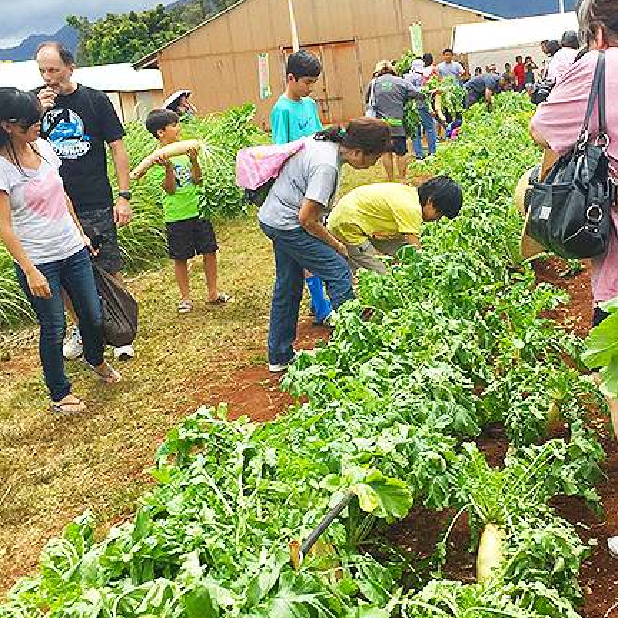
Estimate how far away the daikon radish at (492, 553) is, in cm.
298.6
